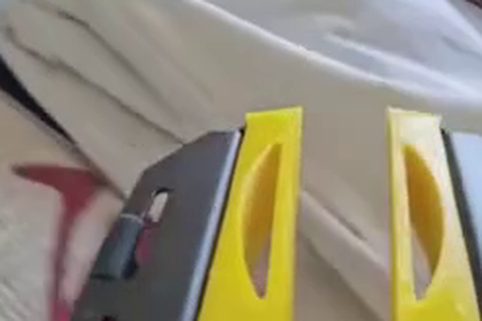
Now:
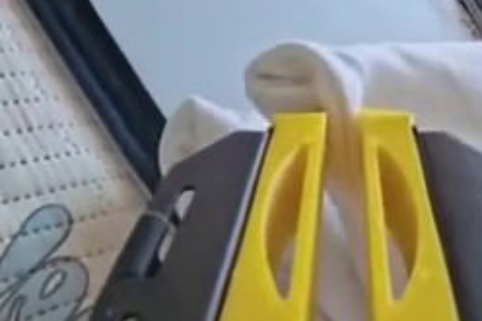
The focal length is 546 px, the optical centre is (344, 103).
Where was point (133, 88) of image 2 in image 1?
out of view
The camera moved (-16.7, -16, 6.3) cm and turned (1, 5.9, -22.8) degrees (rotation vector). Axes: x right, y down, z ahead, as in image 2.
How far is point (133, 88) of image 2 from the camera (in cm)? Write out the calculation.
In image 1: out of view, so can't triangulate
Depth by eye ~ 27.4 cm
